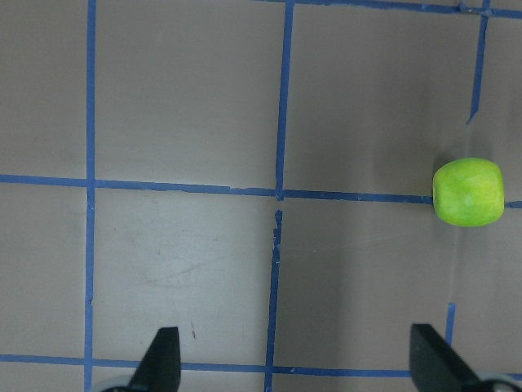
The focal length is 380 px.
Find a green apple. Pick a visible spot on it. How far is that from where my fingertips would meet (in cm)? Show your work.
Where the fingertips would meet: at (292, 333), depth ≈ 16.0 cm
Green apple: at (469, 191), depth ≈ 43.2 cm
Forward = object depth − fingertip depth = 43.2 − 16.0 = 27.2 cm
Right of the fingertips ≈ 22.3 cm
Down from the fingertips ≈ -6.4 cm
Distance = √(forward² + right² + down²) = √(27.2² + 22.3² + (-6.4)²) = 35.8 cm
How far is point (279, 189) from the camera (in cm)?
48.7
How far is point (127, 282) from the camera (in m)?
0.495
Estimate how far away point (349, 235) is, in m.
0.495
